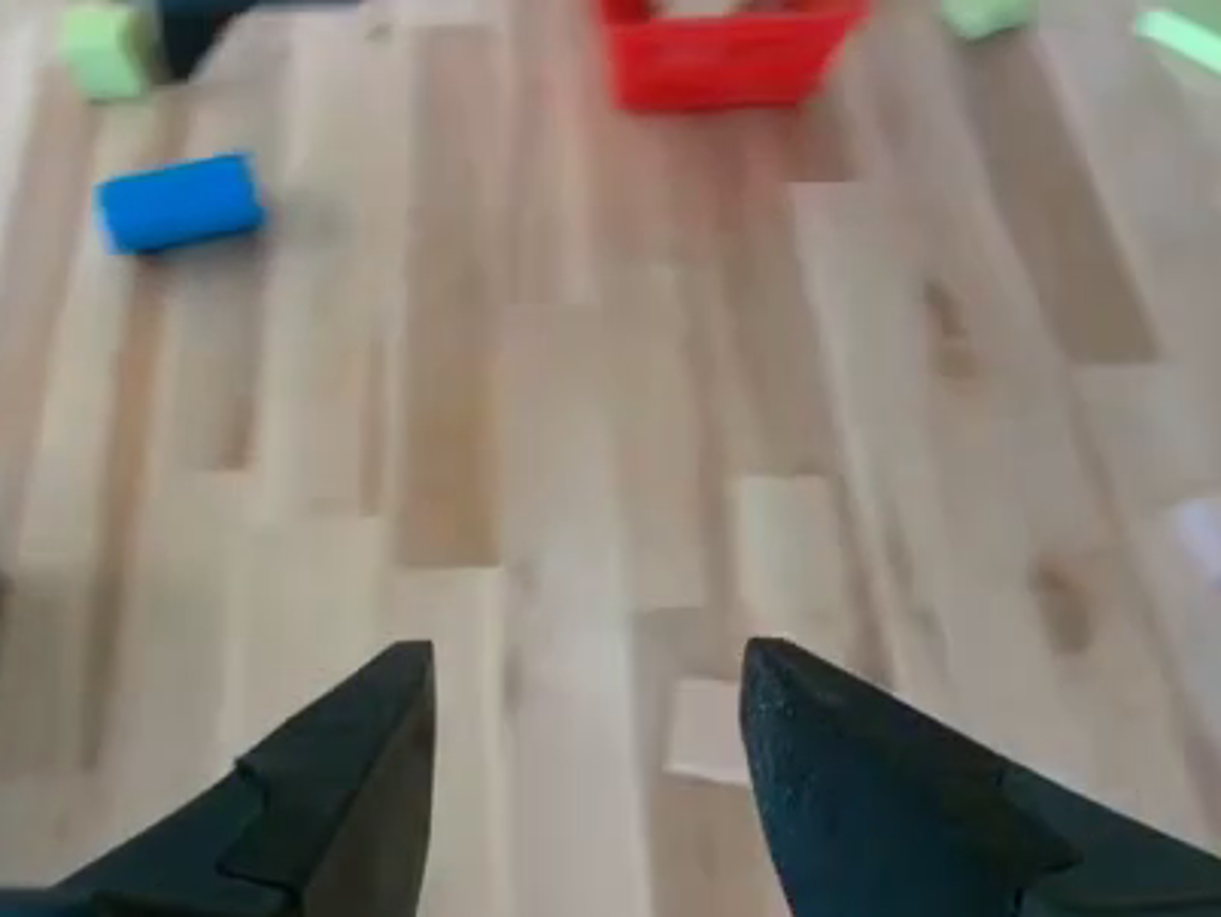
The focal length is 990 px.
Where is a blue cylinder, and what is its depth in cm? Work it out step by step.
Pixel: (183, 204)
Opposite edges: (103, 221), (252, 189)
Span in the image = sqrt((252 - 103)**2 + (221 - 189)**2) = 152 px
True span ~ 6.3 cm
Distance from the camera = focal length * true span / span in the image = 990 * 6.3 / 152 = 41.0 cm
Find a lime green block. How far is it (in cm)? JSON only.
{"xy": [1204, 25], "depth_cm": 45.5}
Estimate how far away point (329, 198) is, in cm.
44.0
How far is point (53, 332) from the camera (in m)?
0.41
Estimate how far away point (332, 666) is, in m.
0.34
